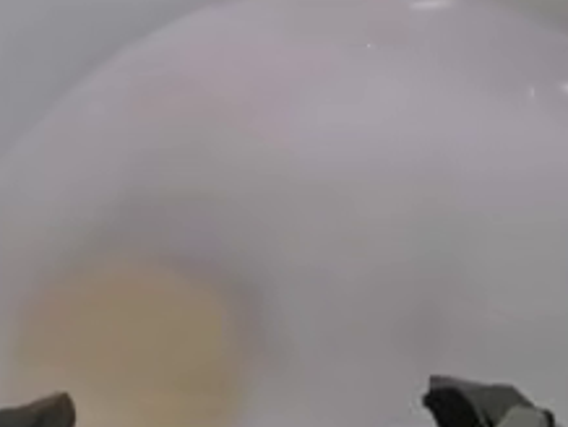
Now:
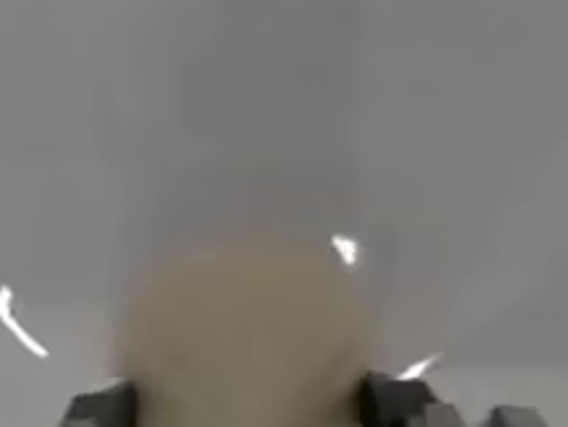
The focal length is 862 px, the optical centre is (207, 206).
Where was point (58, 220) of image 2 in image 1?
out of view
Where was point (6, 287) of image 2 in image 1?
out of view
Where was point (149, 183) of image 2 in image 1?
out of view
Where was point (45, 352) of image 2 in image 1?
out of view
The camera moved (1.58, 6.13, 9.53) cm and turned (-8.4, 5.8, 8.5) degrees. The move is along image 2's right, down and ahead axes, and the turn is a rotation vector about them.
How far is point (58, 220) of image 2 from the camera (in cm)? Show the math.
In image 1: out of view, so can't triangulate
Estimated depth: about 23.9 cm
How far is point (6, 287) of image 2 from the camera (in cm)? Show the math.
In image 1: out of view, so can't triangulate
Estimated depth: about 24.0 cm
